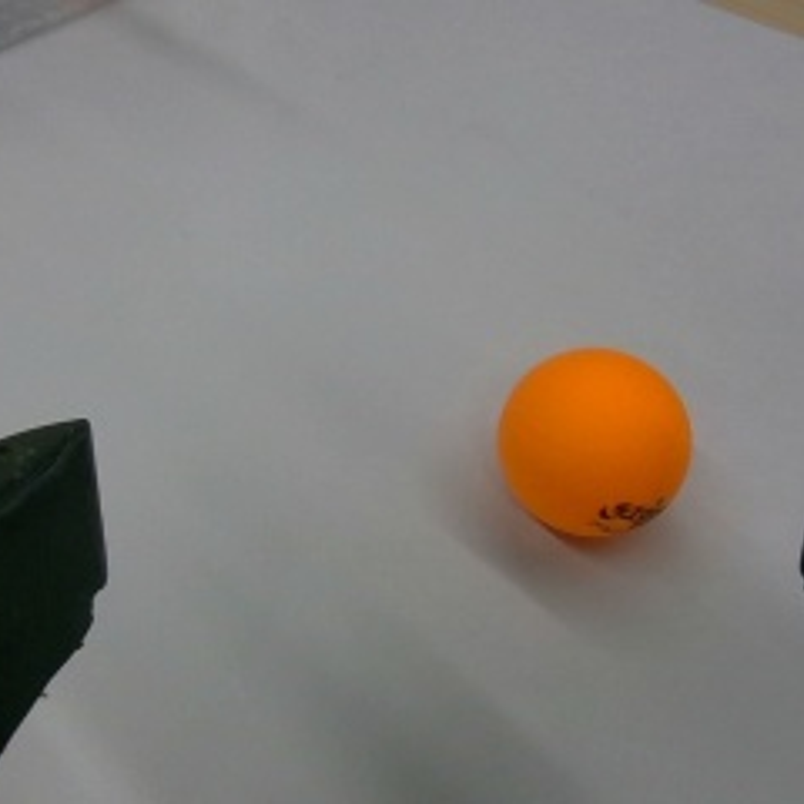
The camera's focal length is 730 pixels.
Input: Can the hand, opened 2 cm, get around the ball? Reply YES or NO.
Output: NO
Input: How far is the ball from where the picture was taken (cm)? Digits only.
Output: 13.8
